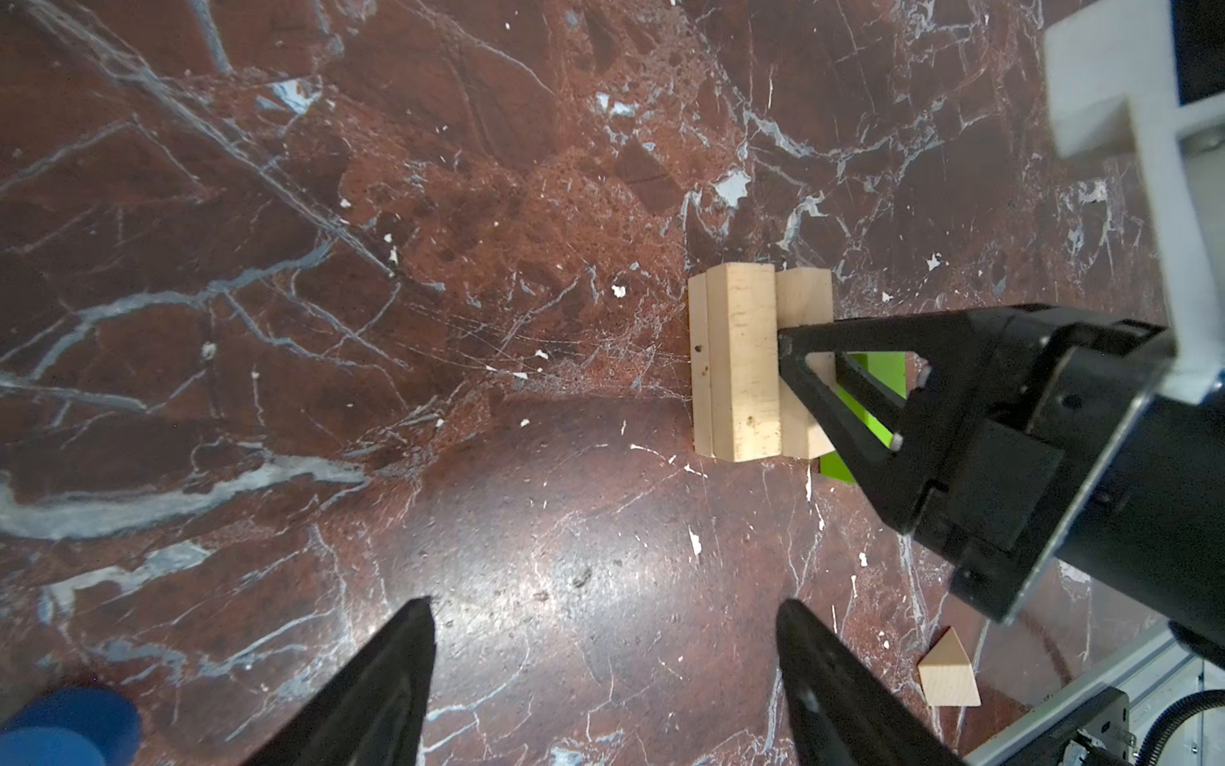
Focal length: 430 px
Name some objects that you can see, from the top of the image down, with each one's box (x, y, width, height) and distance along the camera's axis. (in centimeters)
wooden block: [706, 263, 76, 199]; 17.3 cm
wooden block: [688, 274, 26, 183]; 19.0 cm
wooden block: [918, 627, 63, 80]; 26.4 cm

